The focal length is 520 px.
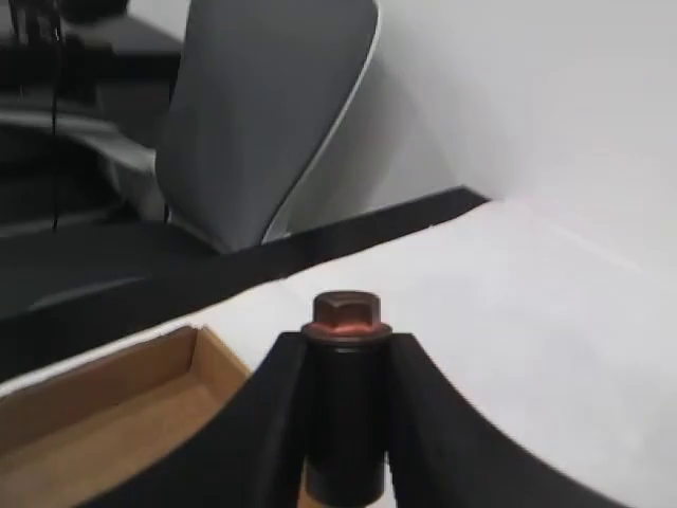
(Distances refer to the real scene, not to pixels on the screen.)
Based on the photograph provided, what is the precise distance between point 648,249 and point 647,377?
20.5 cm

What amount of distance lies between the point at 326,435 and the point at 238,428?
1.24 inches

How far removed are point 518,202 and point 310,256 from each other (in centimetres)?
33.3

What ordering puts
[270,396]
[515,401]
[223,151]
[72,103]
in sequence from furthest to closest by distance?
[72,103] → [223,151] → [515,401] → [270,396]

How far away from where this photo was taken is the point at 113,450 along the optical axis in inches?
12.01

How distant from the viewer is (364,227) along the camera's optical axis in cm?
60.9

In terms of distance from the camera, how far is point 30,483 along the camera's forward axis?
0.279 m

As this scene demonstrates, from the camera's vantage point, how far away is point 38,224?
155.5cm

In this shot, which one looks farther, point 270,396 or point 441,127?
point 441,127

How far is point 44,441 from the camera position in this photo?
0.987 feet

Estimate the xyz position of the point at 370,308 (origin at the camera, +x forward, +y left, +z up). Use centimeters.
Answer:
(11.1, -0.7, -1.7)

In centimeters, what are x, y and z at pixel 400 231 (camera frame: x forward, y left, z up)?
(61.4, -7.2, 0.0)

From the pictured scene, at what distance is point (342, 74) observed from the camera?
2.170 ft

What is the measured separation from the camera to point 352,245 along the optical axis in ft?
1.866

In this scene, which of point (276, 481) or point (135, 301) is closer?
point (276, 481)

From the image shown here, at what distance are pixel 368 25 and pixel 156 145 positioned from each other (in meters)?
0.583

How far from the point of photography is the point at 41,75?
3.192 ft
